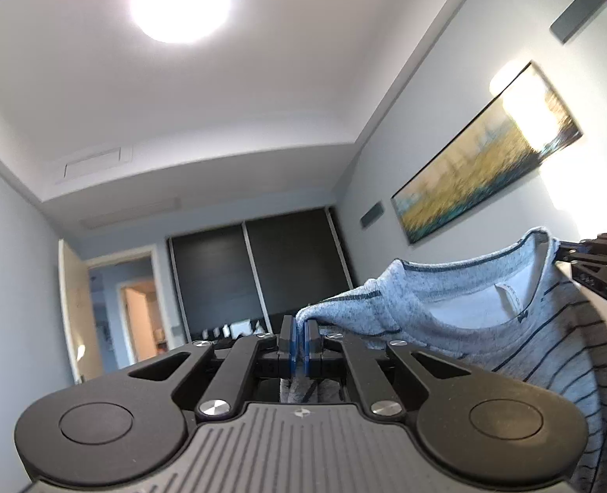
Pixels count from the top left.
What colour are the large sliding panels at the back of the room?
Dark grey or black
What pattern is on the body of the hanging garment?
Dark thin stripes
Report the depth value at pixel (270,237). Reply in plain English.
Relative to the camera, pixel (270,237) sits at a depth of 2.67 meters.
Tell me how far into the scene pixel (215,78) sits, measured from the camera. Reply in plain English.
Along the camera's viewing axis, pixel (215,78) is 1.63 meters out.
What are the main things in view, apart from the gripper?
A garment, wall picture, doorway, wardrobe and ceiling light
